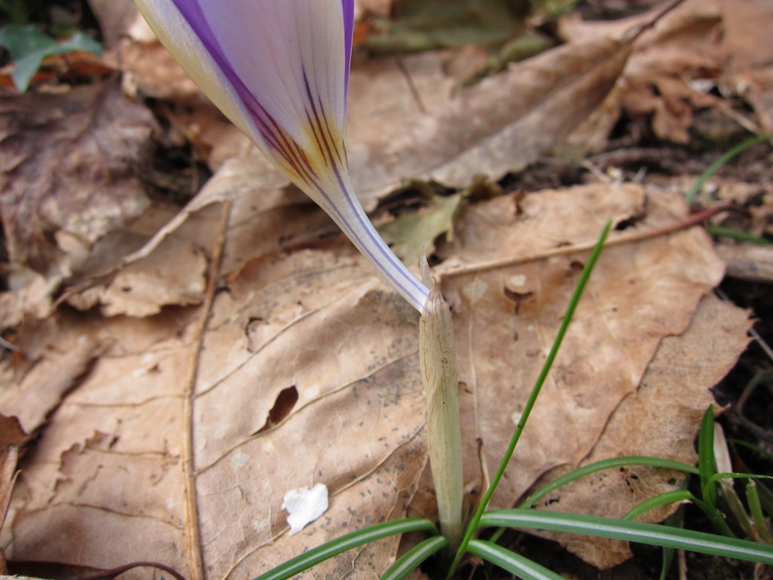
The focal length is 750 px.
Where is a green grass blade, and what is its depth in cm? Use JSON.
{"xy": [606, 466], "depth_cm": 11.6}
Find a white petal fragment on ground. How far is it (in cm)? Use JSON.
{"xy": [304, 506], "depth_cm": 11.8}
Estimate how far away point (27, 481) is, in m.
0.13
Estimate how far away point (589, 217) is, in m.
0.16
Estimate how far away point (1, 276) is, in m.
0.17
